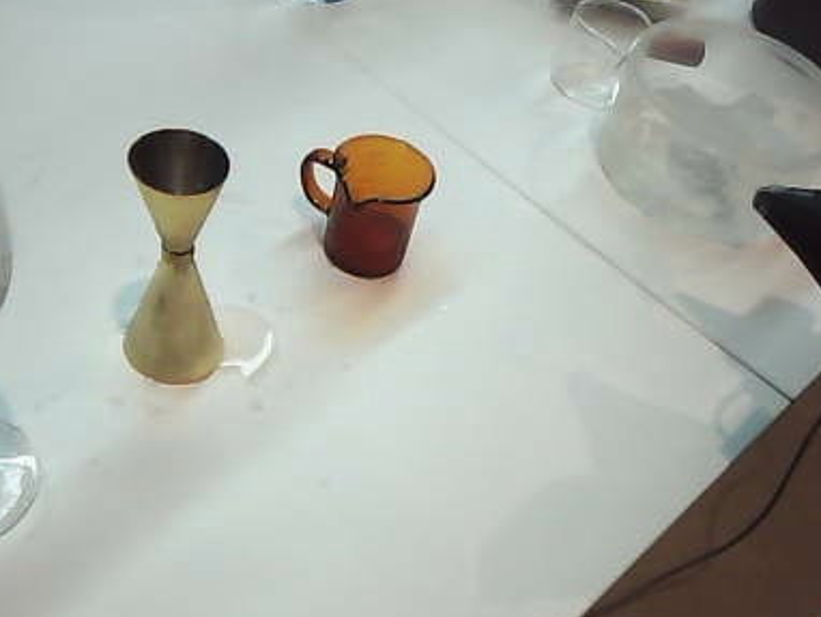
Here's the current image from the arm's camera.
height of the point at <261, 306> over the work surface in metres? 0.00
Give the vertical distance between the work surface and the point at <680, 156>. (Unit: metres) 0.03
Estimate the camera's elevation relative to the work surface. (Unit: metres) 0.41
